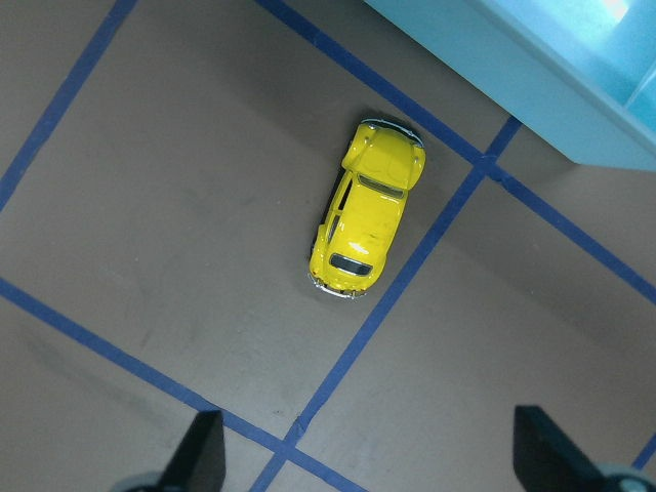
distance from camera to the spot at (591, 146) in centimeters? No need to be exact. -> 28 centimetres
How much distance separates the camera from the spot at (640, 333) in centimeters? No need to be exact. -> 35 centimetres
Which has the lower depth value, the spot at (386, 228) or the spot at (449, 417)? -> the spot at (386, 228)
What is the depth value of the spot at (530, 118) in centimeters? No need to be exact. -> 30 centimetres
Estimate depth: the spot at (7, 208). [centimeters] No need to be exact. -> 29 centimetres
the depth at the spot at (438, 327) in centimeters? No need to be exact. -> 33 centimetres
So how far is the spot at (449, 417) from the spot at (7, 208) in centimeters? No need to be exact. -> 32 centimetres
